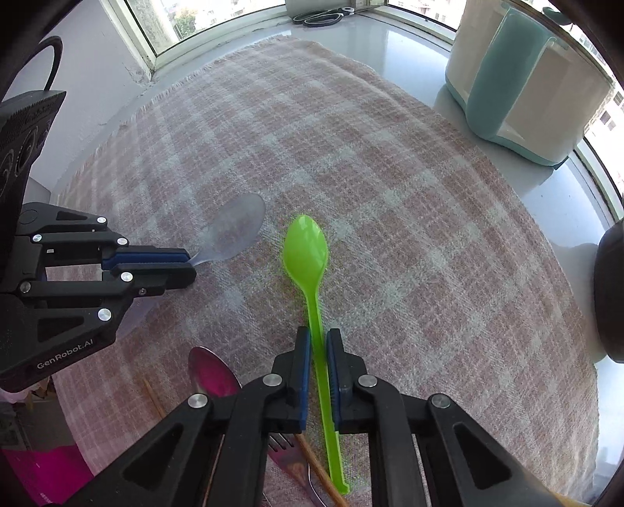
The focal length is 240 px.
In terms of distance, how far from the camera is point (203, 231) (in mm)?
153

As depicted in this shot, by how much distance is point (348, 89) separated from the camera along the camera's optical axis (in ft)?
0.583

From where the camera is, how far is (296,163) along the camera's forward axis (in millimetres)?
159

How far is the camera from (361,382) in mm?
78

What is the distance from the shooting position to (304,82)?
187mm

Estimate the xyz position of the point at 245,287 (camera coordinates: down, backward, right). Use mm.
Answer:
(10, -140, -42)

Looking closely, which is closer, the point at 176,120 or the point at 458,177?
the point at 458,177

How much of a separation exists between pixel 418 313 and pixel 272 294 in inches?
3.34

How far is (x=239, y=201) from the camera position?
0.510 feet

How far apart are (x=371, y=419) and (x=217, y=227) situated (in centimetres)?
14.4

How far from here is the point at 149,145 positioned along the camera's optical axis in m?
0.190

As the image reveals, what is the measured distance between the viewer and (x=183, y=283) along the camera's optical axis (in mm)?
136

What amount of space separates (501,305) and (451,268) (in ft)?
0.154

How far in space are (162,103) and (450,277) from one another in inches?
14.86

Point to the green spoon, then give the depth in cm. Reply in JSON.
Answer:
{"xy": [305, 250], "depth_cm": 12.5}

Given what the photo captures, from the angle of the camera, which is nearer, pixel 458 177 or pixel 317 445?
pixel 317 445

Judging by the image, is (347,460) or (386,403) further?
(347,460)

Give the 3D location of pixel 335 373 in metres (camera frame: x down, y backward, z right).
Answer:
(0.039, -0.086, 0.008)
